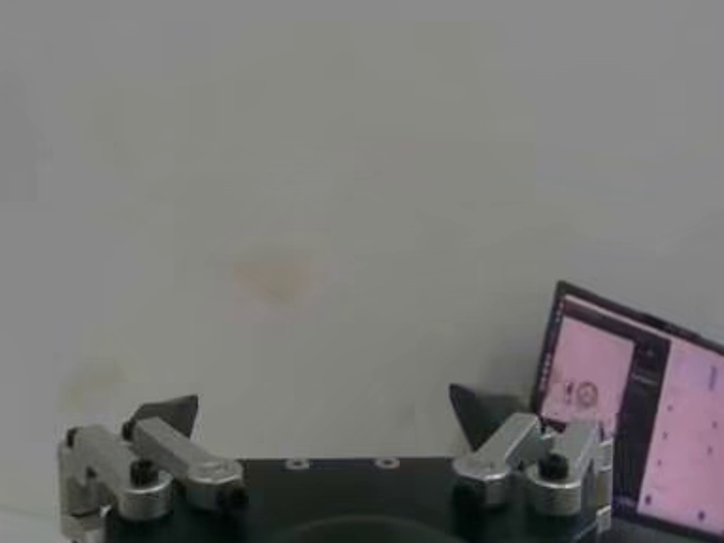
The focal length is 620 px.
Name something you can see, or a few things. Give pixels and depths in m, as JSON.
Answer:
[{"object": "laptop", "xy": [653, 438], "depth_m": 0.807}]

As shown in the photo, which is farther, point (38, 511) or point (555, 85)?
point (555, 85)

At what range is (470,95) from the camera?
0.800 m

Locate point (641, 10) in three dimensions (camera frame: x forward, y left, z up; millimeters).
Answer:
(877, -379, 357)

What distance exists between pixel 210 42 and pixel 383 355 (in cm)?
42.3

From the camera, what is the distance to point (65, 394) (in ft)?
2.133

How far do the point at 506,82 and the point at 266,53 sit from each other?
1.027 feet

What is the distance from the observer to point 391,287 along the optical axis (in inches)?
30.60

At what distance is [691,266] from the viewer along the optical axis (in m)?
0.927

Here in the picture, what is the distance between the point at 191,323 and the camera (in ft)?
2.281

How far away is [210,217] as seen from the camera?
27.41 inches

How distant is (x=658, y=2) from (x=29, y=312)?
90.4cm

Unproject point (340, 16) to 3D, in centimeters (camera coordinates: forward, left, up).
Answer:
(73.6, 2.7, 30.5)

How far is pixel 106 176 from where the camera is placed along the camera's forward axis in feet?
2.152

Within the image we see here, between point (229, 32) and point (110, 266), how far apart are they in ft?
0.976

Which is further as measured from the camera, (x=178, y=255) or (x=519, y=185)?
(x=519, y=185)

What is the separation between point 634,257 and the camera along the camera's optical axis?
89.3 centimetres
